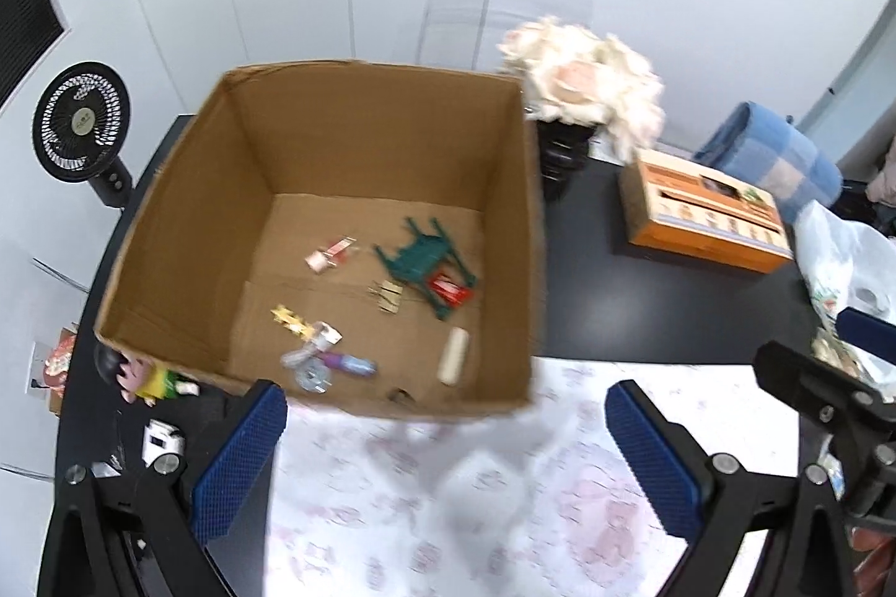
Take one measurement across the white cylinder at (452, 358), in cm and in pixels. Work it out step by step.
Real span ≈ 6.1 cm
Endpoints: (444, 384), (463, 329)
Apparent span = √((463 − 444)² + (384 − 329)²) = 58 px
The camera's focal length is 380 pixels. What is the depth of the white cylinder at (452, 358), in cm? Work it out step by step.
Distance from the camera = focal length × real span ÷ apparent span = 380 × 6.1 ÷ 58 = 40.0 cm
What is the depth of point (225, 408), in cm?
35.1
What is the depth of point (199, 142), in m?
0.274
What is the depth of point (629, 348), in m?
0.427
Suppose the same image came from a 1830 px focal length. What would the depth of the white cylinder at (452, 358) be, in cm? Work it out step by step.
Distance from the camera = focal length × real span ÷ apparent span = 1830 × 6.1 ÷ 58 = 192.5 cm
